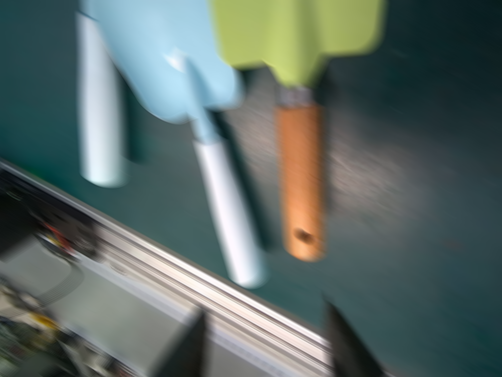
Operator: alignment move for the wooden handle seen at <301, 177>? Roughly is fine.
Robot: right by 1cm, up by 4cm
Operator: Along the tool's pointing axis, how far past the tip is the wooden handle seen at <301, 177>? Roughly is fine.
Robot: ~5cm
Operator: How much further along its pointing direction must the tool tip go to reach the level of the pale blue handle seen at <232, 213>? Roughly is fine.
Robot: ~7cm
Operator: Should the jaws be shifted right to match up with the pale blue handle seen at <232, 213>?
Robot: no
